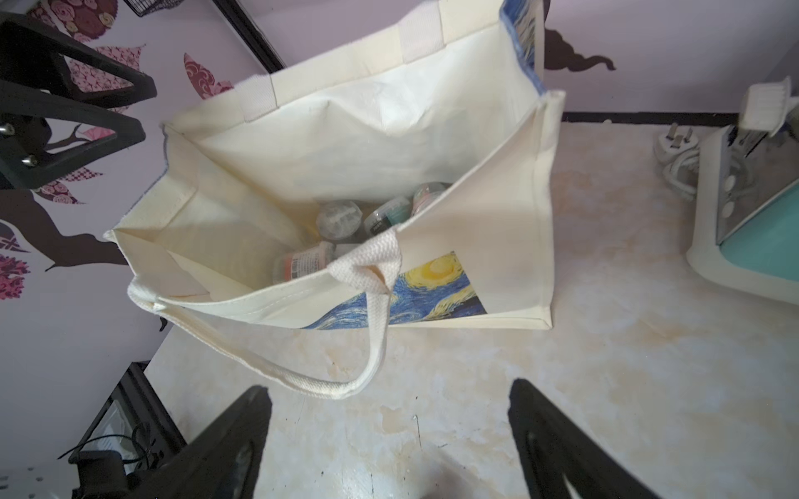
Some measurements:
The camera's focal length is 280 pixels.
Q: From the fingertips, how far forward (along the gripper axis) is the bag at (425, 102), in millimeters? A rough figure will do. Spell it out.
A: Two hundred fourteen millimetres.
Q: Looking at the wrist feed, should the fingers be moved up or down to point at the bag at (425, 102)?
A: Up.
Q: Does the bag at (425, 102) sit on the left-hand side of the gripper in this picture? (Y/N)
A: N.
